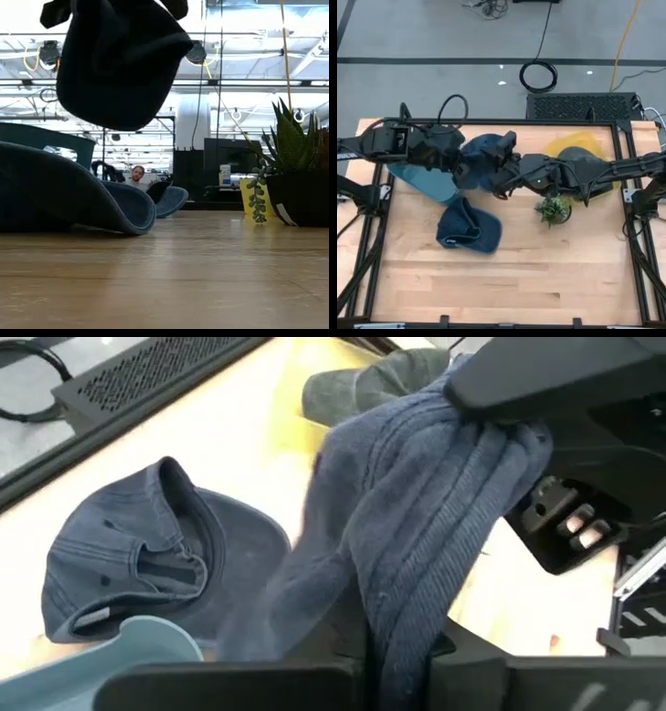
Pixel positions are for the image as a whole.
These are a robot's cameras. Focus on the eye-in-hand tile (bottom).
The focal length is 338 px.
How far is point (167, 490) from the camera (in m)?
0.370
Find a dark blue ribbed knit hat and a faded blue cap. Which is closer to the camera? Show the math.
Dark blue ribbed knit hat: at (417, 515), depth: about 7.8 cm
Faded blue cap: at (156, 554), depth: about 34.9 cm
Compare the depths: 7.8 < 34.9
Answer: dark blue ribbed knit hat
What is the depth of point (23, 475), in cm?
35.9
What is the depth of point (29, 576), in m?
0.329
